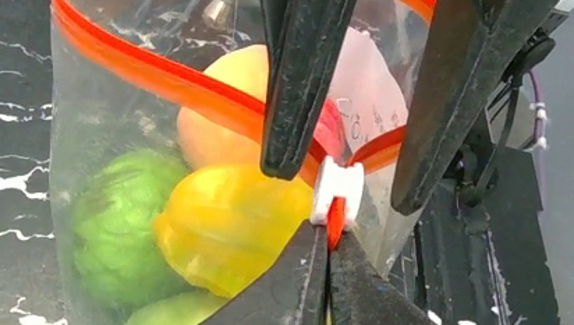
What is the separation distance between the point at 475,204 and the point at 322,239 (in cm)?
39.9

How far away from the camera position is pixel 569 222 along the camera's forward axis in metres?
0.524

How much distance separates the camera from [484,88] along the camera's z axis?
126 mm

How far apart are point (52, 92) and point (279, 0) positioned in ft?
1.116

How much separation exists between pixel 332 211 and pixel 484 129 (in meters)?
0.447

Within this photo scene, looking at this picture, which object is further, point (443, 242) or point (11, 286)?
point (443, 242)

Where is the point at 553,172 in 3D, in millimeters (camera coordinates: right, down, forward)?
(254, 9, 554)

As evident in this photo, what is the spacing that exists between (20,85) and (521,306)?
0.408 metres

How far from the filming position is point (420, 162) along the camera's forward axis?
135mm

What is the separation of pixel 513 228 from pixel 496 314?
0.273 ft

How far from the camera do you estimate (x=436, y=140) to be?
0.131 metres

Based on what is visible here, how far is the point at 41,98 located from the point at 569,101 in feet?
1.666

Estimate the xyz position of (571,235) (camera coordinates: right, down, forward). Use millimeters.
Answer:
(254, 65, 516)

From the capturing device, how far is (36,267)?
376 mm

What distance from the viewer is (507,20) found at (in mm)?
119

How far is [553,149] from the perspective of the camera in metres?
0.570

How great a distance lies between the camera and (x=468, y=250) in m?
0.476

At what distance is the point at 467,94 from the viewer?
0.126 m

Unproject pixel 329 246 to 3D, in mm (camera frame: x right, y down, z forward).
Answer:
(9, 18, 127)
